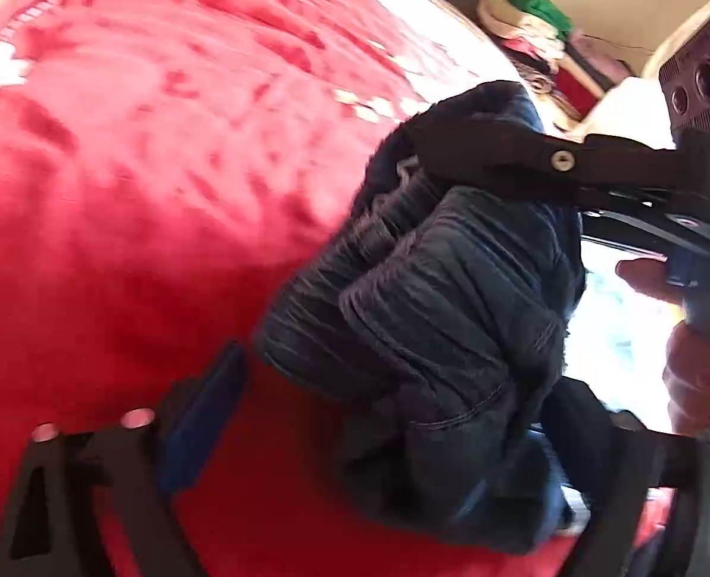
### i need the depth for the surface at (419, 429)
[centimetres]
8.0 cm

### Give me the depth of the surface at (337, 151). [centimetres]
20.6 cm

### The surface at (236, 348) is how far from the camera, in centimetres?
10.5 cm

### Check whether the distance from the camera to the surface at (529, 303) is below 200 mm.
yes

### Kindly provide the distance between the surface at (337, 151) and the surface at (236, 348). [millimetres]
143 mm

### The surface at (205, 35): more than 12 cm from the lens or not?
yes

